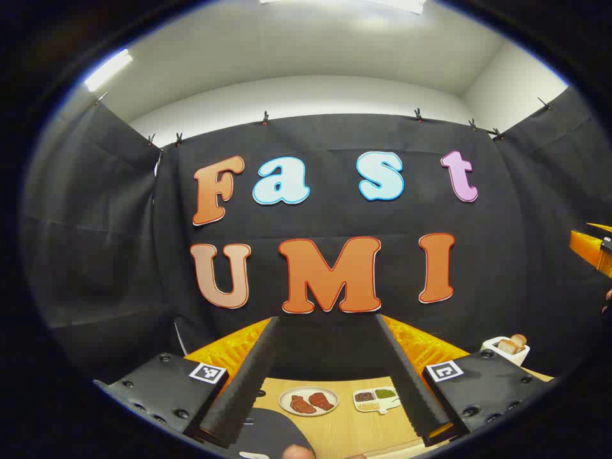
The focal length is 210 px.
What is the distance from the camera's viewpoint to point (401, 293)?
626 millimetres

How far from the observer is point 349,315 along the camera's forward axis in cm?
64.6

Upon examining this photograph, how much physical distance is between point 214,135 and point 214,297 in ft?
3.155

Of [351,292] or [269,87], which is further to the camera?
[269,87]

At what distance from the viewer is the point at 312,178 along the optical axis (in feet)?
2.546

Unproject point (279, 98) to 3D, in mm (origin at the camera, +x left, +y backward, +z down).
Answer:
(210, -1156, -1048)

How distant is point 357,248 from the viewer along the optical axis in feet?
2.176

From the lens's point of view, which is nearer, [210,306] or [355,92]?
[210,306]

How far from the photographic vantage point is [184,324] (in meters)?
0.820

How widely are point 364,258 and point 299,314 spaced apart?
32.2 centimetres

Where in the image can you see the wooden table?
(347, 427)

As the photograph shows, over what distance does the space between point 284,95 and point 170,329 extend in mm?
1805

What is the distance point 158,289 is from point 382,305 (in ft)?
3.382

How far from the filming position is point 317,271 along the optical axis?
2.200ft

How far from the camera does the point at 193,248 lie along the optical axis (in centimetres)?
82.8

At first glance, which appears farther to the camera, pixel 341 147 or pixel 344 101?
pixel 344 101

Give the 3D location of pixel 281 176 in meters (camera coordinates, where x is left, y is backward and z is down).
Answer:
(0.103, -0.807, -0.247)

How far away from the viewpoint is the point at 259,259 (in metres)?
0.733
